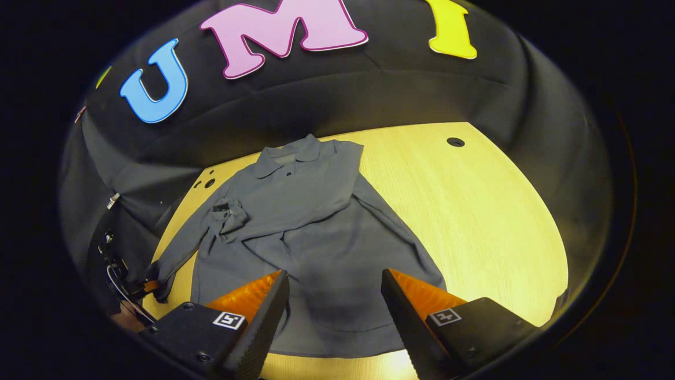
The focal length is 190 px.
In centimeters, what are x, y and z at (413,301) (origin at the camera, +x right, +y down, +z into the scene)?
(4.6, 7.5, 8.6)

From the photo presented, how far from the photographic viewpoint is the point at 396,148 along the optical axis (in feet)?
1.604

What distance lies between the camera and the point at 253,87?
37.6cm

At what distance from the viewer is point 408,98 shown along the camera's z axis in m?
0.456

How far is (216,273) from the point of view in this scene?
0.928 ft

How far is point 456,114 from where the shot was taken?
19.58 inches

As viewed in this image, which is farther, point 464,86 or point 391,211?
point 464,86

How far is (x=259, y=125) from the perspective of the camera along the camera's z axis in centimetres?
51.2

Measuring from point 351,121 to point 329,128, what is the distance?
0.074 meters

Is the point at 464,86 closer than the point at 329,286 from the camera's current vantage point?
No

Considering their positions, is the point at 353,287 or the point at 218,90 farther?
the point at 218,90

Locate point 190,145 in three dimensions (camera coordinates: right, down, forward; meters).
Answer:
(-0.550, -0.197, 0.517)

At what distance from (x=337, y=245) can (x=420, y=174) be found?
10.27 inches

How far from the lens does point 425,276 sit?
9.03 inches

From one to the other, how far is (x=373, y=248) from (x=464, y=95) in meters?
0.592

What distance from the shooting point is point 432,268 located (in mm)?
233

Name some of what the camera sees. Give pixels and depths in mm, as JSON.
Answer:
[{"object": "wooden table", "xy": [479, 214], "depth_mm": 282}, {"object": "grey garment", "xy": [311, 231], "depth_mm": 334}]

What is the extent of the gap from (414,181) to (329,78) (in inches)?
13.85
